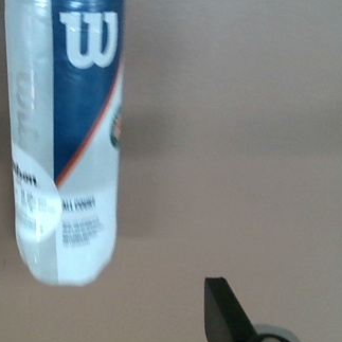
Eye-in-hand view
Tell me whether the label near (x=88, y=83) is above or below the gripper axis in the wrist view, and how far.
1: up: 3 inches 2: down: 3 inches
1
With 2 inches more along my pointing direction, would I still be short of the label near (x=88, y=83)?
1: No 2: Yes
2
